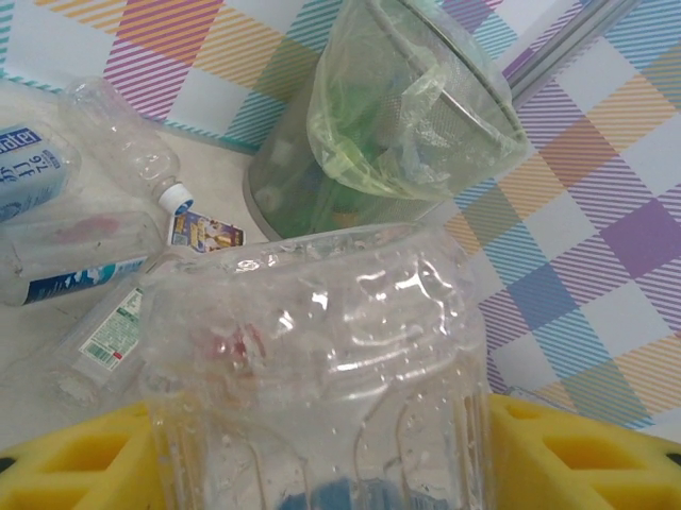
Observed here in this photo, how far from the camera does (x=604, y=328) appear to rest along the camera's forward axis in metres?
0.643

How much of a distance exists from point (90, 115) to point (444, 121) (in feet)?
1.135

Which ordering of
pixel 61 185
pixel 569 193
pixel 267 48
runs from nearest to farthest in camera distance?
1. pixel 61 185
2. pixel 267 48
3. pixel 569 193

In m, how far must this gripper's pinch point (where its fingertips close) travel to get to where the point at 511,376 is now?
0.740

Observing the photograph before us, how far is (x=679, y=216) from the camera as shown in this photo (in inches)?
23.19

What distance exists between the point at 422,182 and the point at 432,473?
382 millimetres

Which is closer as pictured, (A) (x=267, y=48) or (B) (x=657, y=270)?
(A) (x=267, y=48)

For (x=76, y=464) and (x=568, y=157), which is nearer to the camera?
(x=76, y=464)

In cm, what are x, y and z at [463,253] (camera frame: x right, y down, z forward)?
(25.4, -0.6, 82.4)

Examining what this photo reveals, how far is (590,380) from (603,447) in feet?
2.312

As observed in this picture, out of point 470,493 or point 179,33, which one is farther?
point 179,33

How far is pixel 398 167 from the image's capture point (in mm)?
412

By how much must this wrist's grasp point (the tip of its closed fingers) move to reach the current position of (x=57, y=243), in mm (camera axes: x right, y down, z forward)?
(-212, -45, 224)

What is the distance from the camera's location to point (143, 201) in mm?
448

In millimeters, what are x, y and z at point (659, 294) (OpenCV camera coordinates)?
(470, 56, 599)

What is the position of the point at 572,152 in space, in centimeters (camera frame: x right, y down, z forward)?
(40.0, -17.4, 69.4)

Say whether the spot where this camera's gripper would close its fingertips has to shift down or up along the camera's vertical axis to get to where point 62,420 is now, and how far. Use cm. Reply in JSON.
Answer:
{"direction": "down", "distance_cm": 8.3}

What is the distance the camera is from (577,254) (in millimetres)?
680

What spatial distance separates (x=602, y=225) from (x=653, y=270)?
0.096 metres

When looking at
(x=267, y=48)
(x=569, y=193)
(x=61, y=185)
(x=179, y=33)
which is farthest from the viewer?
(x=569, y=193)

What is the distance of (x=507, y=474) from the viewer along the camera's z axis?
72 mm

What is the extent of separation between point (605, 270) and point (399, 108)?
48.4cm

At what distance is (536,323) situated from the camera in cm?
71.6

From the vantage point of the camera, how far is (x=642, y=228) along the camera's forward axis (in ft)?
2.031

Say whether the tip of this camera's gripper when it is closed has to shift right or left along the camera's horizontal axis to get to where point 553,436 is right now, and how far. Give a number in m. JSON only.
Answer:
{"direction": "right", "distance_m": 0.036}

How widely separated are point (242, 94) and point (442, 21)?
289 millimetres

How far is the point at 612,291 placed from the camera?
640 millimetres
